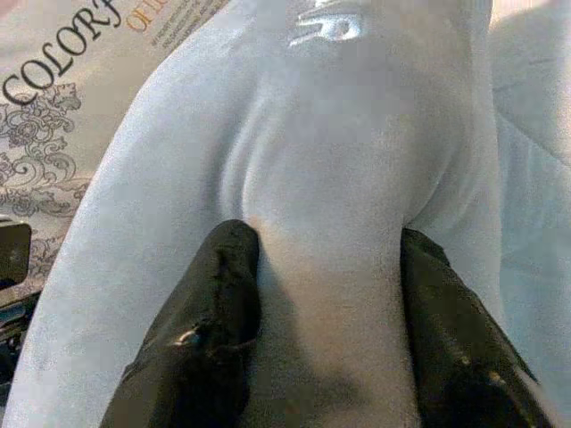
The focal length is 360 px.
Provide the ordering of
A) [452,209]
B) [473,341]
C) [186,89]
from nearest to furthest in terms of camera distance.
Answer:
[473,341] < [452,209] < [186,89]

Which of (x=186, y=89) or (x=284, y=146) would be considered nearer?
(x=284, y=146)

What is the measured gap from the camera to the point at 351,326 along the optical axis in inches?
2.97

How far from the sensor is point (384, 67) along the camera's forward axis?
0.330ft

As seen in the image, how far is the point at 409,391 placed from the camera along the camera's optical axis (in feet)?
0.225

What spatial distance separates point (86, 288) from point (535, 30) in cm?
28.5

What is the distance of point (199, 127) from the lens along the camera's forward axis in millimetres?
123

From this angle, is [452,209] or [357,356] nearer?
[357,356]

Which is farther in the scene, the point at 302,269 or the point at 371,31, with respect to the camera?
the point at 371,31

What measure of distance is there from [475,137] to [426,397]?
7.3 centimetres

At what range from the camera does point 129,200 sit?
0.120 meters

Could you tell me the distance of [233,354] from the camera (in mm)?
64

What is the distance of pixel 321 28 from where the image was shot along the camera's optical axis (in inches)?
4.50

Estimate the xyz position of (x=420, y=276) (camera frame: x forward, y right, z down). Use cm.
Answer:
(7.4, 2.7, 1.3)

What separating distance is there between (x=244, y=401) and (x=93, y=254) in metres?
0.075

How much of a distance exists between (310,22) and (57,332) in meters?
0.126

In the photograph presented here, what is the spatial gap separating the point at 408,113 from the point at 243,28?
0.078 m

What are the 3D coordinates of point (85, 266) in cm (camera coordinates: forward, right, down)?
(11.5, -6.4, 1.7)

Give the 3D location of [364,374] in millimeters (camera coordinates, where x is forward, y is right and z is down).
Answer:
(71, 15, 32)

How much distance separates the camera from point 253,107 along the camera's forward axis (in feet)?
0.377

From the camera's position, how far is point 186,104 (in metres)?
0.130

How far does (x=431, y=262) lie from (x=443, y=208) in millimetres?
33

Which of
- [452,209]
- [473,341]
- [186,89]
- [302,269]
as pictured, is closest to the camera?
[473,341]
